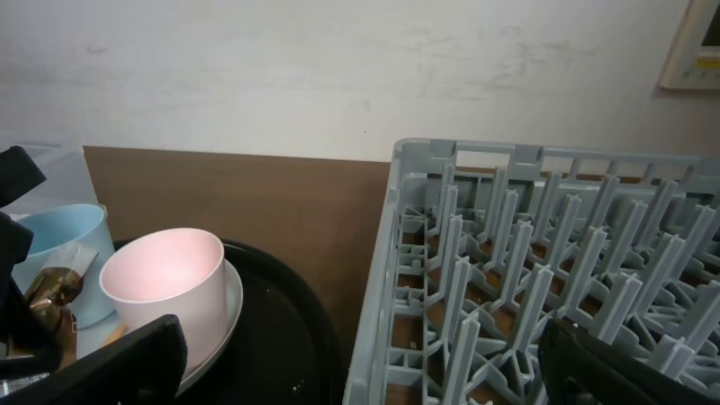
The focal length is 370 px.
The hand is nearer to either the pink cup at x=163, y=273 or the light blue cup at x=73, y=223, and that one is the pink cup.
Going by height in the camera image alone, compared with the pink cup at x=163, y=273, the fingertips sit lower.
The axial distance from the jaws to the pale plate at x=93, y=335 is 15.0cm.
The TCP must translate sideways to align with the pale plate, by 21.6cm to the left.
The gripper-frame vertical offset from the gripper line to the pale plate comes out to 15.1cm down.
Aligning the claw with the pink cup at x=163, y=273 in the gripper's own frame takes 14.7cm to the left and 9.3cm down.
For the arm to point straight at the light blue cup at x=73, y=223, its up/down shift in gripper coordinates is 7.1cm down.
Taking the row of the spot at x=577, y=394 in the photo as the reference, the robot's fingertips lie above it.
